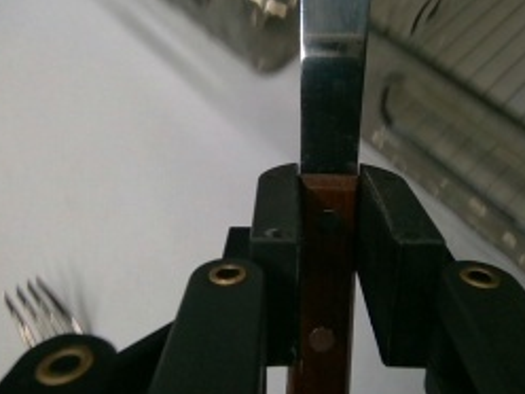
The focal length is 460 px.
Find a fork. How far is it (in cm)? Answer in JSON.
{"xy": [43, 318], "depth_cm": 19.9}
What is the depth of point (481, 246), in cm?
19.0
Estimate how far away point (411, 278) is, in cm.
7.2
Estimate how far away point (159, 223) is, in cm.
21.3
